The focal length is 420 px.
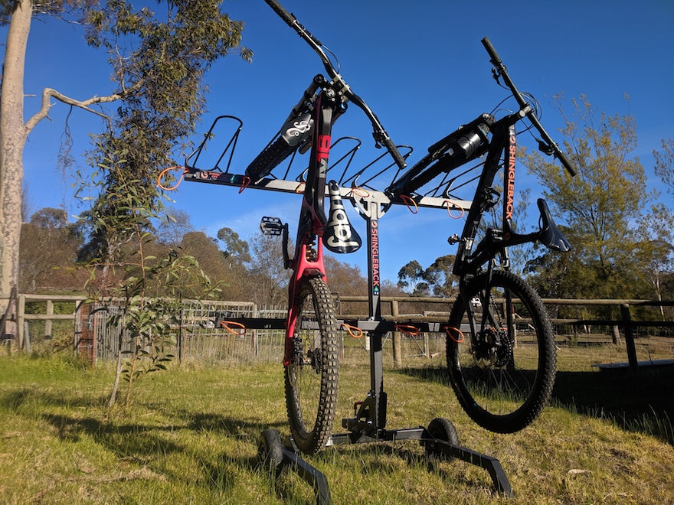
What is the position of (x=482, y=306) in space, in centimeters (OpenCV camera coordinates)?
(99, 36, 285)

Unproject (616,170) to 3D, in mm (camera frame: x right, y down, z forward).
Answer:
(11469, -3373, 17297)

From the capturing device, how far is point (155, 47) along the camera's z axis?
531 inches

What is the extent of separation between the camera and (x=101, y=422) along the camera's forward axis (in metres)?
4.25

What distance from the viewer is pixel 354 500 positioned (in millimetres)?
2477

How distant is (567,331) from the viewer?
10.9 m

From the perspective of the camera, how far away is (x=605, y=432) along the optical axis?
4.12 metres

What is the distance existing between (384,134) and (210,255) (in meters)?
31.3

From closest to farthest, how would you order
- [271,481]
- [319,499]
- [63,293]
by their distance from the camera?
1. [319,499]
2. [271,481]
3. [63,293]

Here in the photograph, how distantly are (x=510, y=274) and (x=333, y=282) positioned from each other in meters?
24.1

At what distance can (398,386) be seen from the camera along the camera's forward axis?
7.09 meters

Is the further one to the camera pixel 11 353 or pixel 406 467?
pixel 11 353

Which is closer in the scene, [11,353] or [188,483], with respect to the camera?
[188,483]

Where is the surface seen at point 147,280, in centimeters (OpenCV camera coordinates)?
(-218, 32, 485)

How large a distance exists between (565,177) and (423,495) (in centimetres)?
1811

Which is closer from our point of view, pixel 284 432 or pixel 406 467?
pixel 406 467

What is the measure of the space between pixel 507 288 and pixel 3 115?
12.8 metres

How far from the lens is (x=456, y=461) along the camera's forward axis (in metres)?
3.50

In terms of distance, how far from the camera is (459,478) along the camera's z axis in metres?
3.02

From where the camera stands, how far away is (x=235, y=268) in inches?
1326

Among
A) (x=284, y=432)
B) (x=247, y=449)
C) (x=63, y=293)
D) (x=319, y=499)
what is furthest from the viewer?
(x=63, y=293)

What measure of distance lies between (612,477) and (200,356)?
371 inches

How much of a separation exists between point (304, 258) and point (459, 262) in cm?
113
